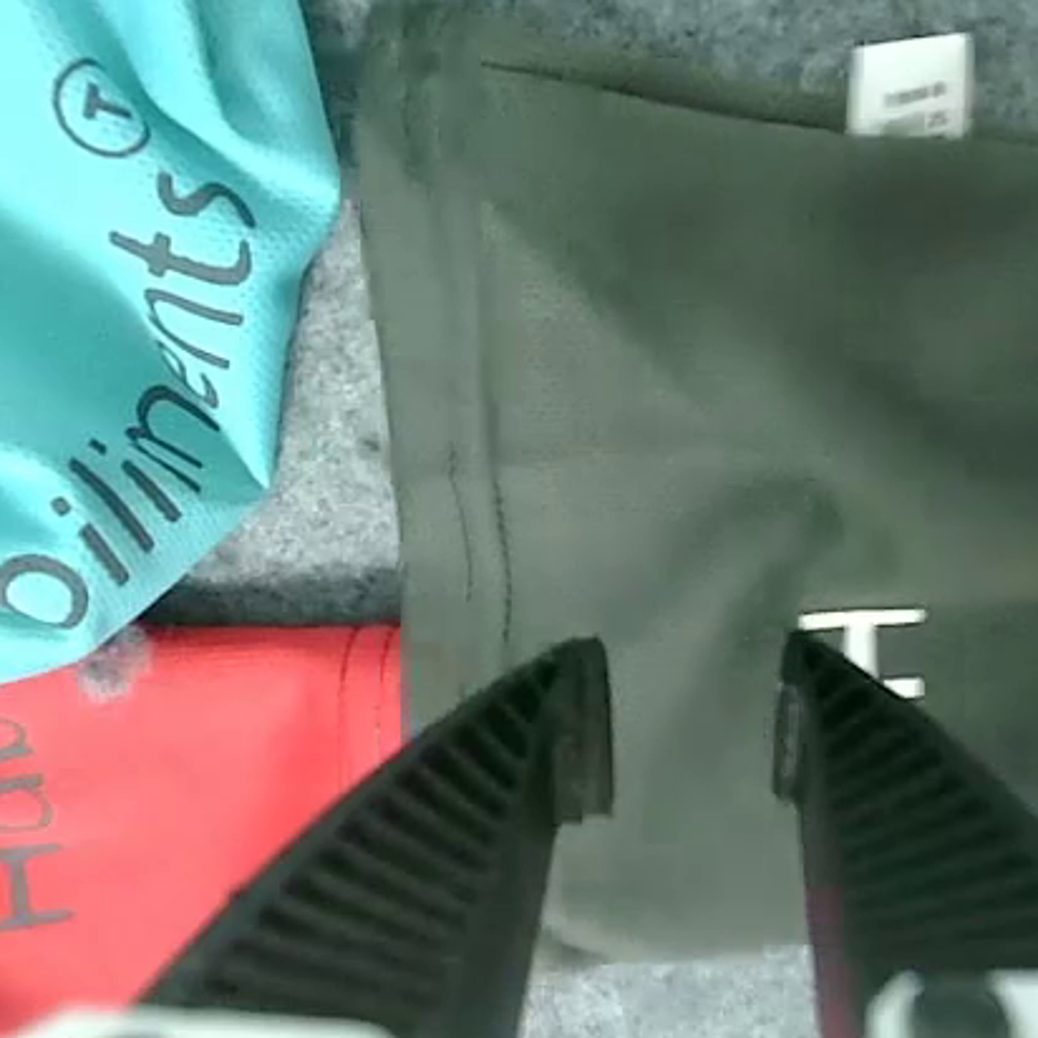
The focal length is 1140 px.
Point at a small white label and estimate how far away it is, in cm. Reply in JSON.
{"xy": [915, 84], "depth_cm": 17.4}
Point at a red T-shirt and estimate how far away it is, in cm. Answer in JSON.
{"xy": [132, 809], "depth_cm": 19.5}
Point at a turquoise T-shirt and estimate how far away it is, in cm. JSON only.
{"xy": [54, 280], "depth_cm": 16.5}
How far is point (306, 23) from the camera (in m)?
0.166
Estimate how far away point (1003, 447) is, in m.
0.194
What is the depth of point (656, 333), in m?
0.185
